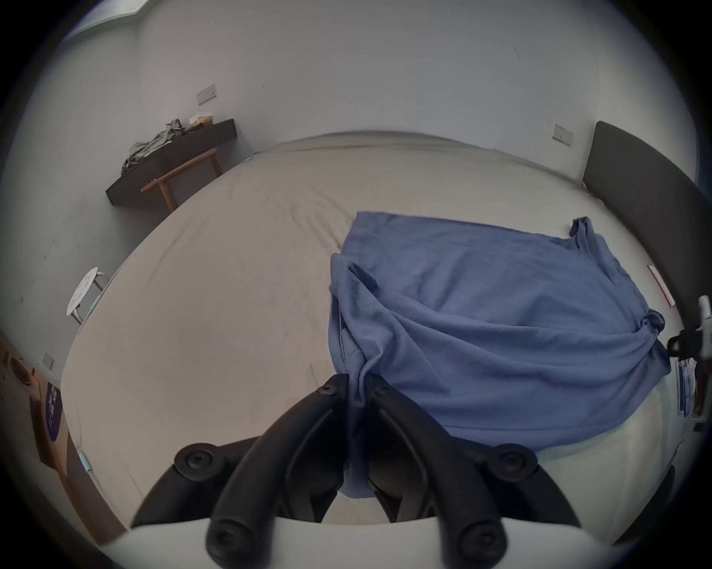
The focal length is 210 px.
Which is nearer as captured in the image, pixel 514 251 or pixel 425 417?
pixel 425 417

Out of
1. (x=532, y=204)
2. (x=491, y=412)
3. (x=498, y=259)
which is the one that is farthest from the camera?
(x=532, y=204)

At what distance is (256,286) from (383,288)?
161mm

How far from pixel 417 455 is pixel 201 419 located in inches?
8.15

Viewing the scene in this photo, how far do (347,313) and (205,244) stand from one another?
1.109 ft

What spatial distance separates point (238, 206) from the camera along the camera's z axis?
1.403 feet

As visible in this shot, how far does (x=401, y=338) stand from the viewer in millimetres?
159

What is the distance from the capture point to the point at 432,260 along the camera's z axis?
0.26 m

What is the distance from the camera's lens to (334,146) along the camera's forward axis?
0.76m

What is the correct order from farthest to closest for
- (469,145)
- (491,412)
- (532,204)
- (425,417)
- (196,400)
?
(469,145)
(532,204)
(196,400)
(491,412)
(425,417)

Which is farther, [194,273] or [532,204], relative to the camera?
[532,204]

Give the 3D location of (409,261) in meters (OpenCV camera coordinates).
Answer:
(0.067, -0.030, 0.258)

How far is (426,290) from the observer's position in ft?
0.73

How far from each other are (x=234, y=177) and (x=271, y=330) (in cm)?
69.7

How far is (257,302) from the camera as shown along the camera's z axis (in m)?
0.24

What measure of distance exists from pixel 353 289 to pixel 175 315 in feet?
0.84

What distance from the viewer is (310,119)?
3.024 feet

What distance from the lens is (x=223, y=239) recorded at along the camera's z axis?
1.103 feet

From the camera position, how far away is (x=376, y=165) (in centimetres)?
54.6

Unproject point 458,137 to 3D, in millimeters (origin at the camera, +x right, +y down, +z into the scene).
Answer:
(548, -800, 866)

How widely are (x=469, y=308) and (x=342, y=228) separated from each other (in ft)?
0.73

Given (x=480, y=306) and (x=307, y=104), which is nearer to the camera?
(x=480, y=306)

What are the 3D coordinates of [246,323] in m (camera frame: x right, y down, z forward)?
(-0.124, 0.043, 0.215)
